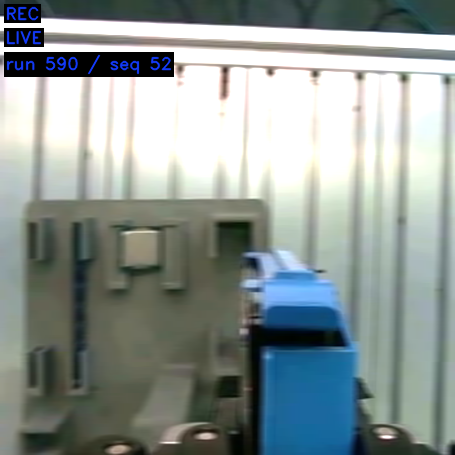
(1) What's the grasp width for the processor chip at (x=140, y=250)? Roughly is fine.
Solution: 32 mm
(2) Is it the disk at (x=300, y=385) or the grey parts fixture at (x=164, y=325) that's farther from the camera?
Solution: The grey parts fixture
